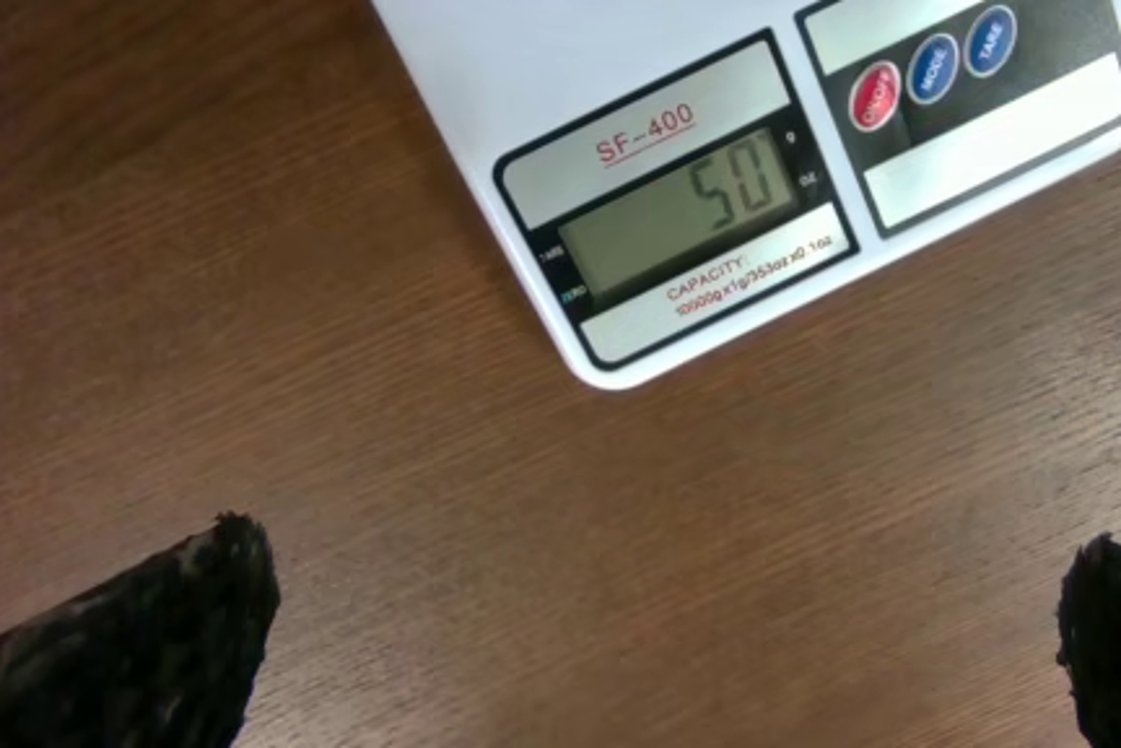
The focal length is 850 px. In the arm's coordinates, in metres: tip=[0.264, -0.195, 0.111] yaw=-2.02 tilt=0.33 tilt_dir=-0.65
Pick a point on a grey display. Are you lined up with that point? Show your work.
Grey display: pixel (709, 211)
Where the gripper would land: (650, 369)
Error right in the picture ~ 0.013 m
Error up in the picture ~ 0.036 m
Picture right, in the arm's axes = (cos(yaw), sin(yaw)) = (cos(-2.02), sin(-2.02)) = (-0.434, -0.901)
Picture up, in the arm's axes = (-sin(yaw), cos(yaw)) = (0.901, -0.434)
Move = error right * picture right + error up * picture up = 0.013 * (-0.434, -0.901) + 0.036 * (0.901, -0.434) = (0.027, -0.027) m
Target = tip + move = (0.264, -0.195) + (0.027, -0.027) = (0.291, -0.222) m
Distance to move = sqrt(0.027**2 + (-0.027)**2) = 0.038 m
Lined up (within 0.02 m)? 0.038 >= 0.02, so no
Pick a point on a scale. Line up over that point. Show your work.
Scale: pixel (969, 136)
Where the gripper would land: (650, 369)
Error right in the picture ~ 0.073 m
Error up in the picture ~ 0.054 m
Picture right, in the arm's axes = (cos(yaw), sin(yaw)) = (cos(-2.02), sin(-2.02)) = (-0.434, -0.901)
Picture up, in the arm's axes = (-sin(yaw), cos(yaw)) = (0.901, -0.434)
Move = error right * picture right + error up * picture up = 0.073 * (-0.434, -0.901) + 0.054 * (0.901, -0.434) = (0.017, -0.089) m
Target = tip + move = (0.264, -0.195) + (0.017, -0.089) = (0.281, -0.284) m
Distance to move = sqrt(0.017**2 + (-0.089)**2) = 0.091 m
Lined up before moving (within 0.02 m)? 0.091 >= 0.02, so no
